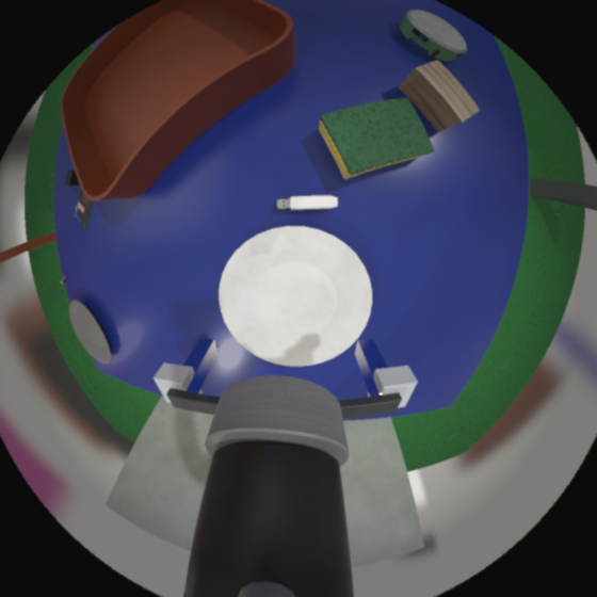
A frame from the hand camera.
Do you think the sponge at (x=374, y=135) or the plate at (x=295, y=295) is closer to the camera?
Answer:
the sponge
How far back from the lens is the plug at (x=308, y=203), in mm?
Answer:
163 mm
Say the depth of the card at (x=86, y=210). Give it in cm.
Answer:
16.2 cm
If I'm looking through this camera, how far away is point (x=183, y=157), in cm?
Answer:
15.1 cm
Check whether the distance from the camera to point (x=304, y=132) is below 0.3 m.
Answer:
yep
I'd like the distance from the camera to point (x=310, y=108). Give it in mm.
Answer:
132 mm
